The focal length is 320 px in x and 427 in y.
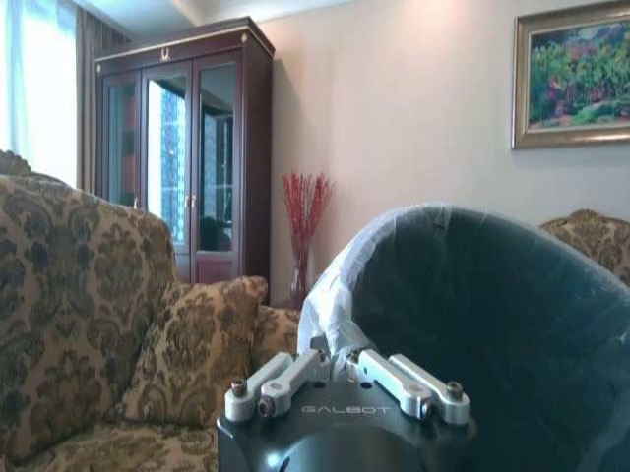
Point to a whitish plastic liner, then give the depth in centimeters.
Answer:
[472, 315], 25.7 centimeters

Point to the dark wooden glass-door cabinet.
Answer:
[182,156]

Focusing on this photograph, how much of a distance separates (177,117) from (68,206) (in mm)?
1725

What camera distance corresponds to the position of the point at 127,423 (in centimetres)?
93.0

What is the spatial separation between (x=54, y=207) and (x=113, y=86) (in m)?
2.278

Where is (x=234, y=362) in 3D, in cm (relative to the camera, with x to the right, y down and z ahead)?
(-26.4, 29.2, 99.1)

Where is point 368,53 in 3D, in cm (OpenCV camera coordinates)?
(37.2, -104.8, 243.0)

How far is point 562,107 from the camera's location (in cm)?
202.9

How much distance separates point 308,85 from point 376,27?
0.608 meters

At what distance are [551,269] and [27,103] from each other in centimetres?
335.6

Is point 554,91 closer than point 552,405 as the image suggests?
No

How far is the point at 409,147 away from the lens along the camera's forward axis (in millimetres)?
2332

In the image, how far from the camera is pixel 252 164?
2.392m

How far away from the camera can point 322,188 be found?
246.2 centimetres

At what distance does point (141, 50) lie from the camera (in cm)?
254.4

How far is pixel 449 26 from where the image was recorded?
2251mm

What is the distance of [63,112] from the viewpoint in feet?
8.719

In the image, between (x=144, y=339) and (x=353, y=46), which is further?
(x=353, y=46)

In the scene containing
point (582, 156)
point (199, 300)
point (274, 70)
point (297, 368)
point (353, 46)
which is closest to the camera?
point (297, 368)
